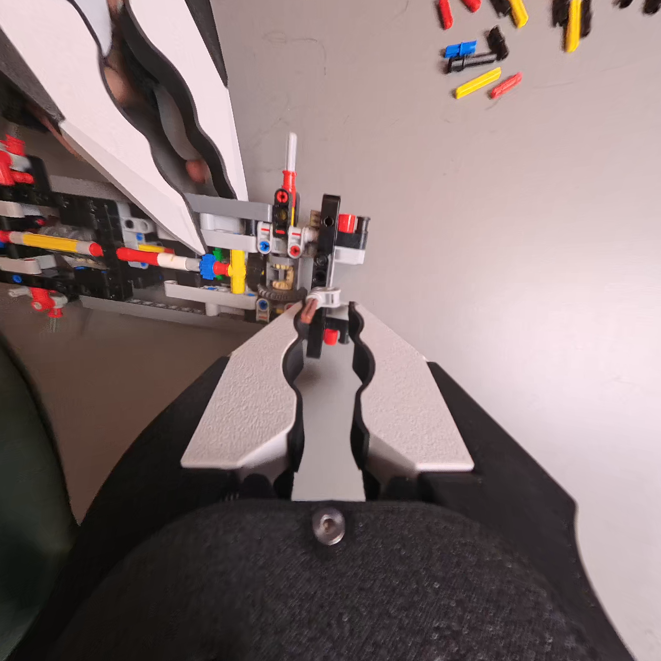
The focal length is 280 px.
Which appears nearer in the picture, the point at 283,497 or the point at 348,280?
the point at 348,280

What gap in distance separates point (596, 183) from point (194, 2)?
216mm

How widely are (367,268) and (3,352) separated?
0.317 metres

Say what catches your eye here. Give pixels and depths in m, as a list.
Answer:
- white connector [326, 296]: 0.122 m
- brown axle [310, 312]: 0.118 m

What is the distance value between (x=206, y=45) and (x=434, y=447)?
18.6 cm

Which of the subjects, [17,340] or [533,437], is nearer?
[533,437]

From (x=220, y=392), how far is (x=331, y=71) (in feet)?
0.670

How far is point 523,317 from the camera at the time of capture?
0.166m

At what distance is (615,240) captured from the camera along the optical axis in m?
0.153

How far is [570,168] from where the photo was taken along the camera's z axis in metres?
0.154

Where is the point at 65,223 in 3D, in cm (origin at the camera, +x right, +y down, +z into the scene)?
(-14.9, -6.0, 15.6)

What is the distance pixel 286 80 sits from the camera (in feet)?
0.585

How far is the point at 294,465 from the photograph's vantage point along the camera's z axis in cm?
7.7

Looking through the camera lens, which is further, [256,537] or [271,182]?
[271,182]

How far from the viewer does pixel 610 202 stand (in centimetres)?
15.2

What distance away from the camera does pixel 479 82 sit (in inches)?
6.09

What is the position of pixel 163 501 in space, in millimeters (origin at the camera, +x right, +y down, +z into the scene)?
(-34, 35, 56)

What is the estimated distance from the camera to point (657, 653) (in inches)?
6.58
